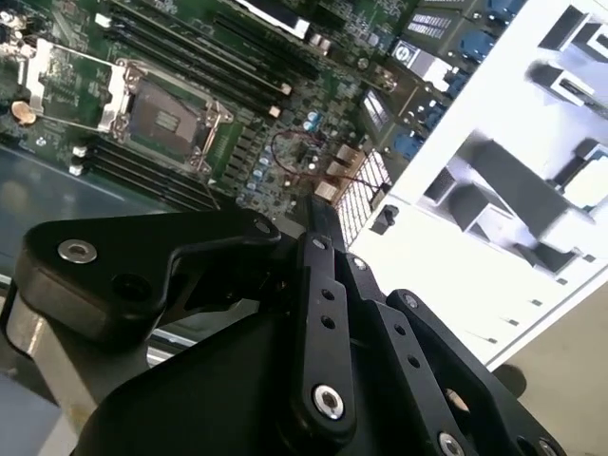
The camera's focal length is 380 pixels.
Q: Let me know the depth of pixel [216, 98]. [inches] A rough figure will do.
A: 13 in, roughly.
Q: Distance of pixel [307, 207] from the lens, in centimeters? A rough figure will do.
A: Looks like 15 cm.
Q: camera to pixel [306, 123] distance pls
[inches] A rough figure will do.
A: Depth: 13 in.
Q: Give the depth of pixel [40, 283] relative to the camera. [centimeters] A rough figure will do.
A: Somewhere near 6 cm.
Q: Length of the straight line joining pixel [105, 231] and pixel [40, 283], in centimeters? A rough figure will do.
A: ~2 cm
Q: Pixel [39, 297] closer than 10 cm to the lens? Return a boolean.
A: True
